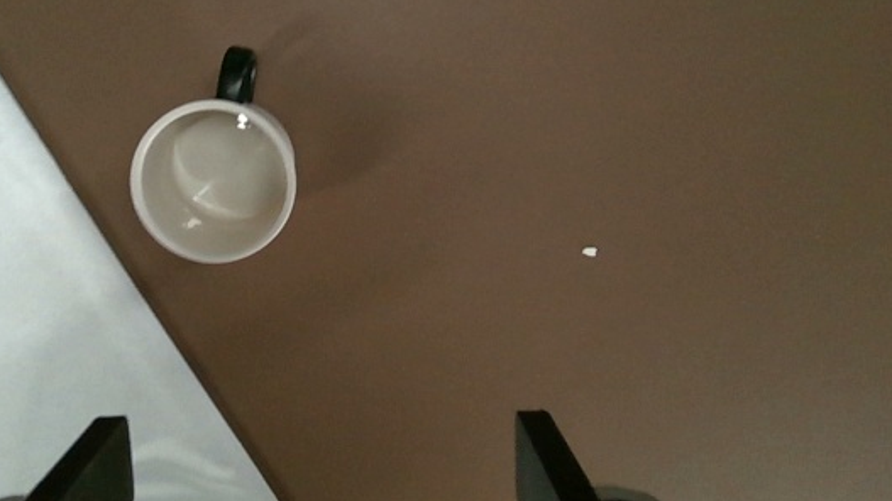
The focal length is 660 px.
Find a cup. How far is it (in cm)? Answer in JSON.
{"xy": [215, 161], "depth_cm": 46.3}
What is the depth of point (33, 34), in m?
0.445
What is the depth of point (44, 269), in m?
0.472
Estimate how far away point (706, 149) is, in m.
0.488
